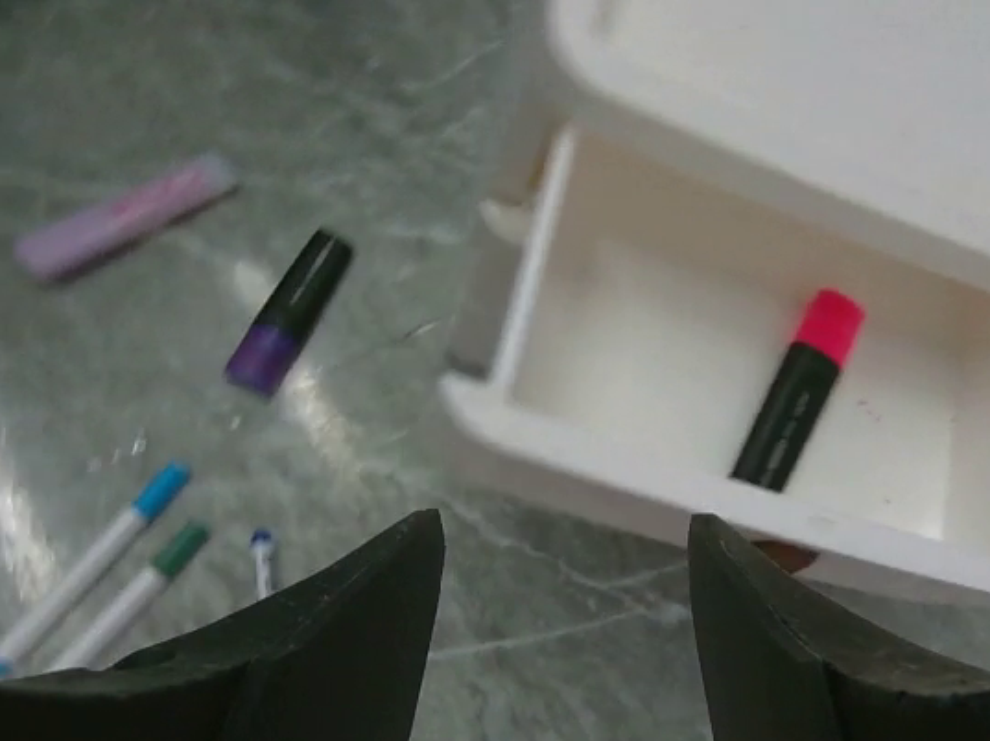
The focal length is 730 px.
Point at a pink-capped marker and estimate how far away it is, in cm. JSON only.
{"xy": [70, 244], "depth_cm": 37.8}
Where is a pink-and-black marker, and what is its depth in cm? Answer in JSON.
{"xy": [817, 354], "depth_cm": 31.8}
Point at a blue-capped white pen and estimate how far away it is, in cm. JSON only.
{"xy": [34, 625], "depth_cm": 34.4}
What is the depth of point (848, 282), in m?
0.331
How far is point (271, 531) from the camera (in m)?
0.394
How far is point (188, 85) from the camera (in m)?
0.433
